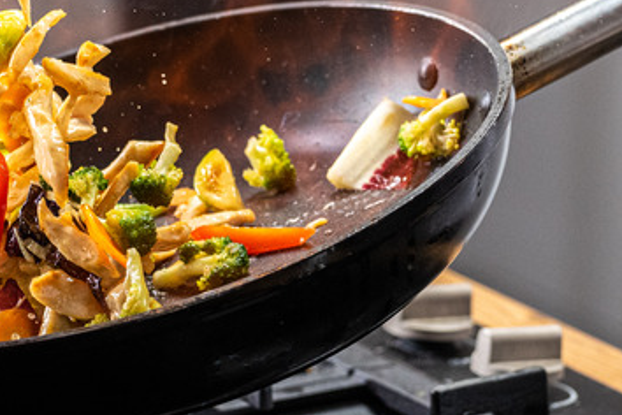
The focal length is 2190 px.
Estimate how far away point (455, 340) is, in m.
0.997
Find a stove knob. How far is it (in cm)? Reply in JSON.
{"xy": [519, 350], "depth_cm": 94.6}
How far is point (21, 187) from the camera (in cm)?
81.5
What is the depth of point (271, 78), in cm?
92.9
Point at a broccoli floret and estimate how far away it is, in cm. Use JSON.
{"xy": [204, 264], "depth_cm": 79.7}
